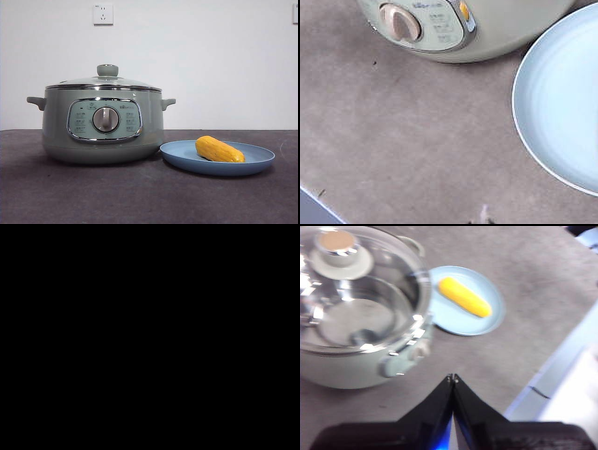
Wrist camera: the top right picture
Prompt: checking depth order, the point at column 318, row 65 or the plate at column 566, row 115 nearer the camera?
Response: Comparing the point at column 318, row 65 and the plate at column 566, row 115, the smaller distance from the camera belongs to the plate at column 566, row 115.

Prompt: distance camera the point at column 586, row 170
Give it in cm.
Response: The depth of the point at column 586, row 170 is 33.2 centimetres.

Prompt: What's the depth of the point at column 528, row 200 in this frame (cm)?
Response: In this image, the depth of the point at column 528, row 200 is roughly 34.0 centimetres.

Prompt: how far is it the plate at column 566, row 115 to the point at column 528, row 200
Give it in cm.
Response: The distance of the plate at column 566, row 115 from the point at column 528, row 200 is about 8.4 centimetres.

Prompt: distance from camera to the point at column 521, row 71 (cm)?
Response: From the viewpoint of this photo, the point at column 521, row 71 is 38.3 centimetres away.

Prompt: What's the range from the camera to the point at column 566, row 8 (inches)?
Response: The z-distance from the camera to the point at column 566, row 8 is 15.8 inches.

